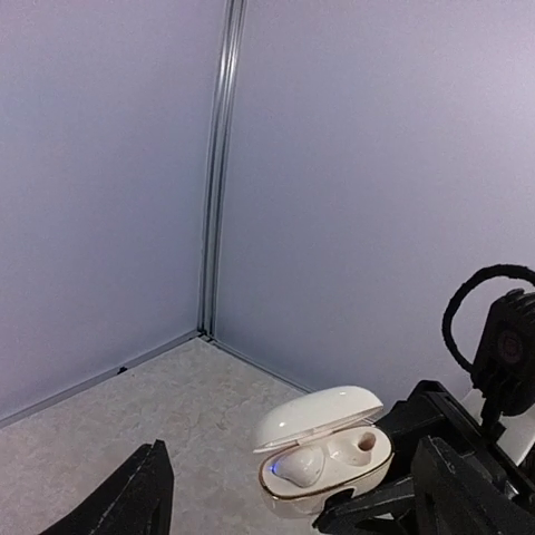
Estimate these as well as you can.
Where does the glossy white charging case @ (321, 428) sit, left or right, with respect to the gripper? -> Right.
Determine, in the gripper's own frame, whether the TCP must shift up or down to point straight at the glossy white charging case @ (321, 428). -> Down.
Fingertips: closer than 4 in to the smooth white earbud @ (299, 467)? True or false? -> True.
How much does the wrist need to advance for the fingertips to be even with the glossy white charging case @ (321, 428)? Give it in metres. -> 0.035 m.
